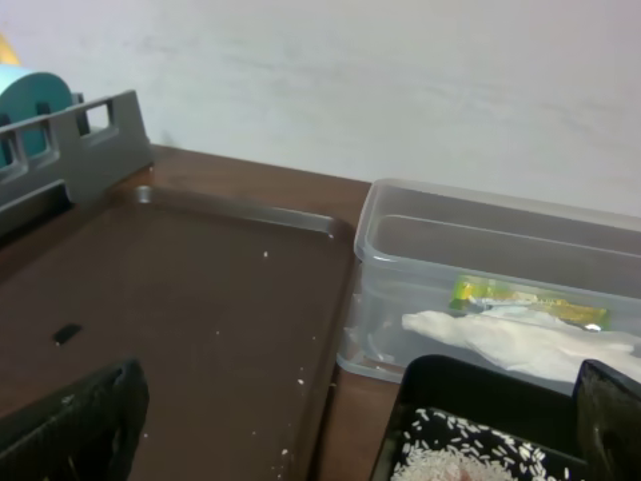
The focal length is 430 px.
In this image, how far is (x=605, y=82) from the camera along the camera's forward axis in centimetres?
48.1

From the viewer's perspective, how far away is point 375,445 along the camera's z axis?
0.268 m

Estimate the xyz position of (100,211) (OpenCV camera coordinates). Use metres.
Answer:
(-0.235, -0.031, 0.484)

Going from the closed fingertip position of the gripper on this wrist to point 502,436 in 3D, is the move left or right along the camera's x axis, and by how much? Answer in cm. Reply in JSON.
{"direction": "right", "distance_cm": 11.2}

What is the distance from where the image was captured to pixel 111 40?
0.614 metres

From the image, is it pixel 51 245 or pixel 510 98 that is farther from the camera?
pixel 510 98

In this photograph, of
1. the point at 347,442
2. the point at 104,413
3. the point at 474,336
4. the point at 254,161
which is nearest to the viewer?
the point at 104,413

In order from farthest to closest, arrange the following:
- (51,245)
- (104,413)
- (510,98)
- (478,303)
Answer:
(510,98), (51,245), (478,303), (104,413)

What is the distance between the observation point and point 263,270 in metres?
0.414

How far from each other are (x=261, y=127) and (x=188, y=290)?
0.307 meters

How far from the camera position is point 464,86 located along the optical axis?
52.2 cm

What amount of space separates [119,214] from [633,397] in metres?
0.494

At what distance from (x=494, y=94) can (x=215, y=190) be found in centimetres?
36.6

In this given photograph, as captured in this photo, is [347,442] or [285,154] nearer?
[347,442]

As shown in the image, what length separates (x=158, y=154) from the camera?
0.637m

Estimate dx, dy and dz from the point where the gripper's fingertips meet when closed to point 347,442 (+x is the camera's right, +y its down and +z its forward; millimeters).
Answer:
(10, 91, 172)

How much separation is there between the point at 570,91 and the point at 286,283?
1.338 feet

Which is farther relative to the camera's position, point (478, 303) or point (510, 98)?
point (510, 98)

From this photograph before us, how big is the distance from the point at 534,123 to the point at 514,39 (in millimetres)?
104

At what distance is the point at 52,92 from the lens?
0.479 metres

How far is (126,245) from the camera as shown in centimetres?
43.4

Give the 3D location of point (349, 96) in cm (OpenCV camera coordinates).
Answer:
(3.8, -18.7, 56.1)

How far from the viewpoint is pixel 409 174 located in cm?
59.0

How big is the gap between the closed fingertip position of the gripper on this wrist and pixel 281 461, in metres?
0.187

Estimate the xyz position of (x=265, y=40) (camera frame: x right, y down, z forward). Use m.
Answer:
(-0.070, -0.255, 0.556)

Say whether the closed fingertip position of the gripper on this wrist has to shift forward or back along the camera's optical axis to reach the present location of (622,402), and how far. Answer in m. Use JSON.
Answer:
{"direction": "back", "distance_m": 0.021}

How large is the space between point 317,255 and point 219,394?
7.22 inches
